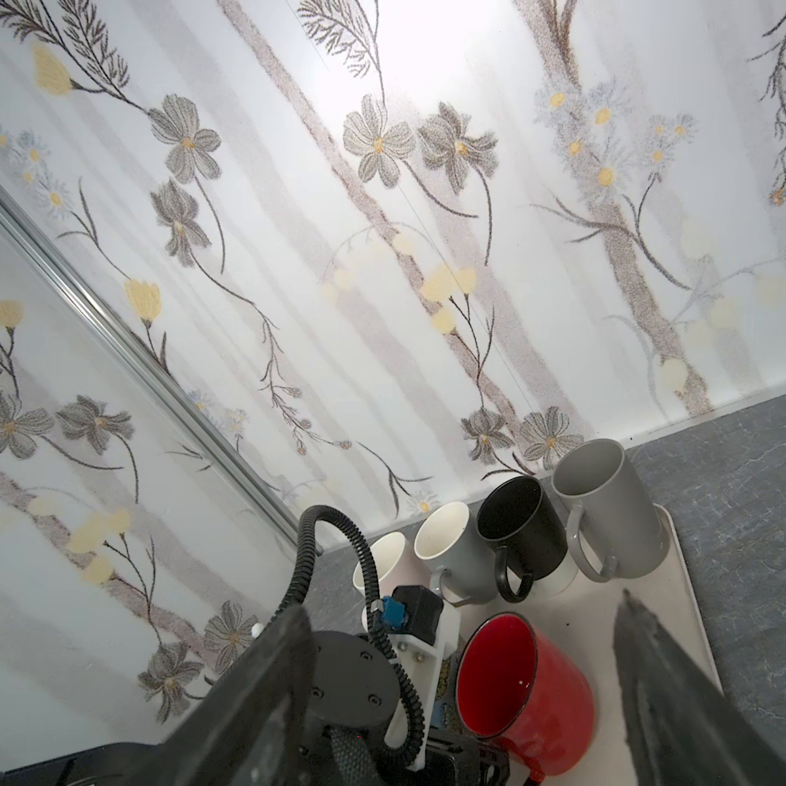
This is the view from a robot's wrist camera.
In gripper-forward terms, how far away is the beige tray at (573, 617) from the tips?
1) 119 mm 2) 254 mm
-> 2
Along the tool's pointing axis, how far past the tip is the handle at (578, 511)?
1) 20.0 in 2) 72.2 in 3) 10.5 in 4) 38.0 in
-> 3
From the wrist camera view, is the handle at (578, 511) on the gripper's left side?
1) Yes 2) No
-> 2
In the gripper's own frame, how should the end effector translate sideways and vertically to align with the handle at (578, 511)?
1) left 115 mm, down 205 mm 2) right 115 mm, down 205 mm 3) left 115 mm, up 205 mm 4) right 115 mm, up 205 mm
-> 2
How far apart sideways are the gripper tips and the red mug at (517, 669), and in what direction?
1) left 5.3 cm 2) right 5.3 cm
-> 2
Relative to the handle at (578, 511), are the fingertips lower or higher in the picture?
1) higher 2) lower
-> 2
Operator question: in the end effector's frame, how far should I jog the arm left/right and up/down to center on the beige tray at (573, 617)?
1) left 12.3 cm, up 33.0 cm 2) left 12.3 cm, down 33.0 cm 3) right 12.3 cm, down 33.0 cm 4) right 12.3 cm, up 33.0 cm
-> 3
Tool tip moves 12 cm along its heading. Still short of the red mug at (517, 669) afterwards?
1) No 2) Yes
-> 2
